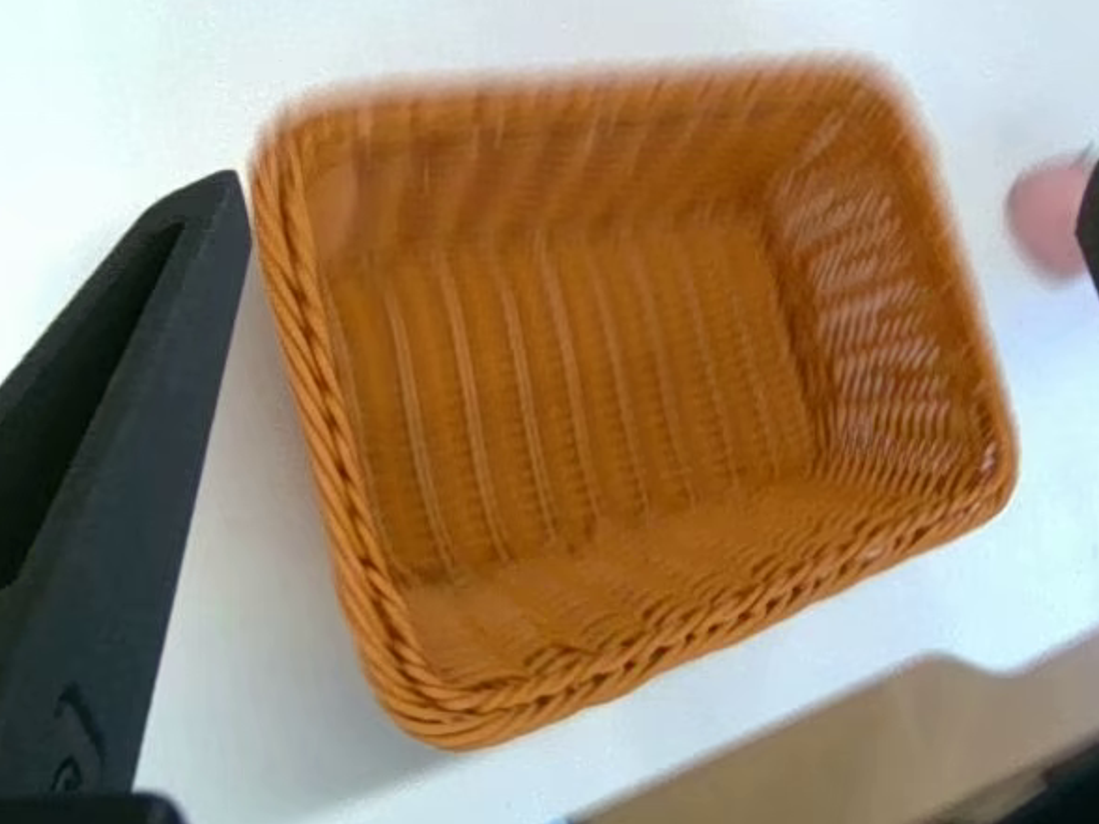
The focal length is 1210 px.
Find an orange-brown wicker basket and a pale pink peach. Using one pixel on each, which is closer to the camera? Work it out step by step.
Orange-brown wicker basket: at (612, 367), depth ≈ 50.6 cm
Pale pink peach: at (1047, 213), depth ≈ 68.9 cm
Comparison: 50.6 < 68.9
Closer: orange-brown wicker basket
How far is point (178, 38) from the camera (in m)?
0.456
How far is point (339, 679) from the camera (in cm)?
41.8
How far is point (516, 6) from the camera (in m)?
0.549
